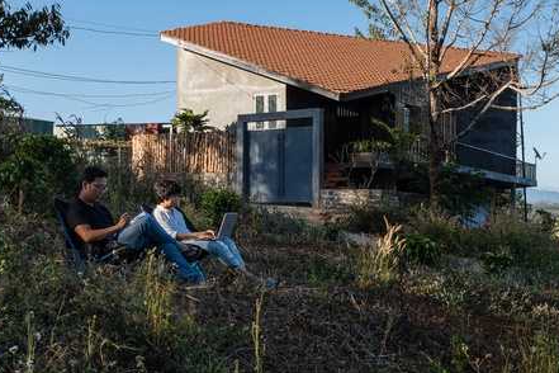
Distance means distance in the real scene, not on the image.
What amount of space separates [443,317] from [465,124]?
2045 cm

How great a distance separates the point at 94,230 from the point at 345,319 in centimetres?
236

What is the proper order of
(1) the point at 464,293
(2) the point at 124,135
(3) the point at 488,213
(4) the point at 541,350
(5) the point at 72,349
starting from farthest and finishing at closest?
(2) the point at 124,135 > (3) the point at 488,213 > (1) the point at 464,293 > (4) the point at 541,350 > (5) the point at 72,349

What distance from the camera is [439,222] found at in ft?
46.7

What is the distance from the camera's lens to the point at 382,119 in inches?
903

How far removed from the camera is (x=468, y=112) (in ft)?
82.0

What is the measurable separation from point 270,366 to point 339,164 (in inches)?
573

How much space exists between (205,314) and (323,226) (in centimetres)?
732

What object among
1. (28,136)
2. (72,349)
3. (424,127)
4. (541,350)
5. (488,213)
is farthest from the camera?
(424,127)

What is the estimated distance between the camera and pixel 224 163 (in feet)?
66.0

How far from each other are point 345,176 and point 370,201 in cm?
361

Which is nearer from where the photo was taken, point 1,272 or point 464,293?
point 1,272

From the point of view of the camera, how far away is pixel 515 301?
28.6 ft

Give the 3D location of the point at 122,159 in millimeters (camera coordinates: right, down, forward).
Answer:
(-2931, -509, 14586)

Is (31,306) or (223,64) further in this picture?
(223,64)

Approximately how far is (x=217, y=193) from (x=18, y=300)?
271 inches

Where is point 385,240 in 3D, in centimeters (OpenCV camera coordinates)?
(118, 59, 855)

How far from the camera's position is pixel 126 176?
13.9 metres

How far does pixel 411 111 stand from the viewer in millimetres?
23015

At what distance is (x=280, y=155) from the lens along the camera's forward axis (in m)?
18.9

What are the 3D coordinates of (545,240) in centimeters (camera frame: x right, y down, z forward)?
(517, 105, 1493)

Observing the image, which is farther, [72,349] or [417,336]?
[417,336]

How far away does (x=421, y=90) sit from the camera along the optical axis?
19.0 meters
